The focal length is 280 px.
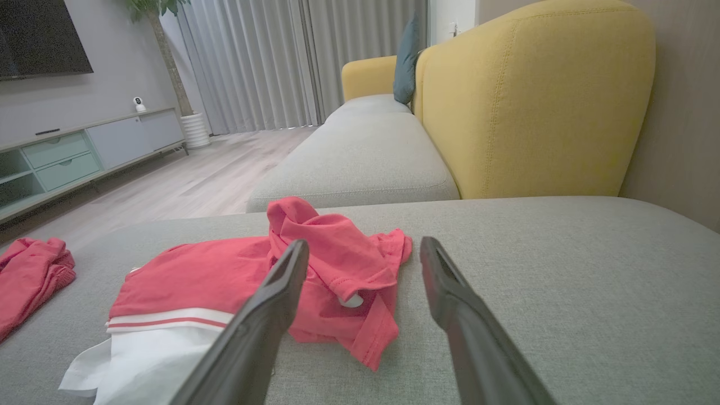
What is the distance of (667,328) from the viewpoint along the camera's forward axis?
0.222m

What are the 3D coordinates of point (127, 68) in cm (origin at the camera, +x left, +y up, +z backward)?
(228.8, 154.5, -261.5)

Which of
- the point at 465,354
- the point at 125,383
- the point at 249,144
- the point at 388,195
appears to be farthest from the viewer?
the point at 249,144

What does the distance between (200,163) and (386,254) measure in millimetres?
2771

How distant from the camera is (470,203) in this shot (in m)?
0.470

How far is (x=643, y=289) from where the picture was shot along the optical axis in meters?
0.260

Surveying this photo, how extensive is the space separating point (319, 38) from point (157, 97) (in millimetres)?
1967

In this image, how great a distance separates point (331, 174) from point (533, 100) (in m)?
0.469

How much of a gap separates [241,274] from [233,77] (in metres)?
4.189

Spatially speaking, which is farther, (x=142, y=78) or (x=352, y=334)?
(x=142, y=78)

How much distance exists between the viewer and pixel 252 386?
62 mm

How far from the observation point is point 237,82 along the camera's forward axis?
3.627 meters

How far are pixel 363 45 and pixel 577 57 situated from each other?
135.43 inches

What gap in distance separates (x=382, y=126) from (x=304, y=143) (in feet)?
1.142

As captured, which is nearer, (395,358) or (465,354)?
(465,354)

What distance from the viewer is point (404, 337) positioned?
0.245 m

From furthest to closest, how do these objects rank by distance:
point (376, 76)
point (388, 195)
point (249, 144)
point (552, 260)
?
point (249, 144)
point (376, 76)
point (388, 195)
point (552, 260)

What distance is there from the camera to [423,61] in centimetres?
155.2

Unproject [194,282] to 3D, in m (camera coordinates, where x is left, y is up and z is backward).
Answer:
(0.167, -0.057, -0.276)

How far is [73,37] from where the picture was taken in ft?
6.718

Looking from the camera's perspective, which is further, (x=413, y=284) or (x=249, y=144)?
(x=249, y=144)

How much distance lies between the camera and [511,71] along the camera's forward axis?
19.23 inches

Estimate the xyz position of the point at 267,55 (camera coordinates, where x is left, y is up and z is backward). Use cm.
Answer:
(116.8, 213.3, -343.1)
